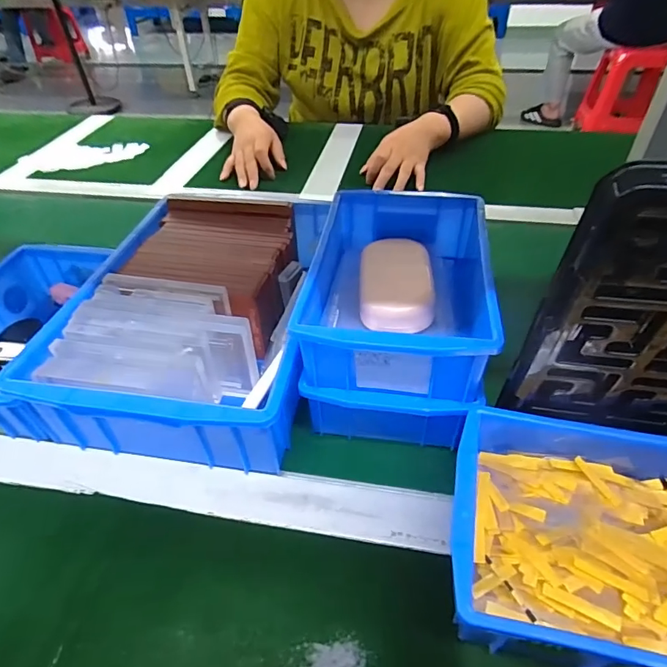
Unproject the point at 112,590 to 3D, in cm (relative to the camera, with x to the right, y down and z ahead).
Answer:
(-14.2, 16.5, 29.3)

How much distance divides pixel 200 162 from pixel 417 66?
438 mm

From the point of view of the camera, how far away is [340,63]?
880 millimetres

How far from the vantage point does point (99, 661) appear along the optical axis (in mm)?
264

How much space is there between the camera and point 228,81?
887mm

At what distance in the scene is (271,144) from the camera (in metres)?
0.739

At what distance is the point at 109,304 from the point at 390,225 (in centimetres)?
25.6

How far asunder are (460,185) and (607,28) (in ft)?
6.952

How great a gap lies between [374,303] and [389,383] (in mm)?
70

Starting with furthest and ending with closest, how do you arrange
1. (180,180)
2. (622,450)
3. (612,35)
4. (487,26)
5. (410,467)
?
(612,35) > (487,26) > (180,180) > (410,467) > (622,450)

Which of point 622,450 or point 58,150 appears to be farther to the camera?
point 58,150

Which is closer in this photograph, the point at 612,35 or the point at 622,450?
the point at 622,450

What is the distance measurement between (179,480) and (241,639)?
0.416ft

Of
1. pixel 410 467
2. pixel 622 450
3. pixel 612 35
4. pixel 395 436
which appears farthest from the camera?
pixel 612 35

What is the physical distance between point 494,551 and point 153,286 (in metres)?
0.328

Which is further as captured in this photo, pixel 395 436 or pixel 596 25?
pixel 596 25

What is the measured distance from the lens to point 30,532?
32.4 centimetres

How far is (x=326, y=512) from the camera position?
325mm

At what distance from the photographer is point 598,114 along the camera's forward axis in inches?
90.81

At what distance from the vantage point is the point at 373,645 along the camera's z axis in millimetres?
266

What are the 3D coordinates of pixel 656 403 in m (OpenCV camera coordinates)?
(0.193, 0.042, 0.276)

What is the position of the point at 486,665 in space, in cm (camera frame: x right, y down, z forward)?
(8.6, 18.7, 25.6)

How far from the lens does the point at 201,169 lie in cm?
75.1
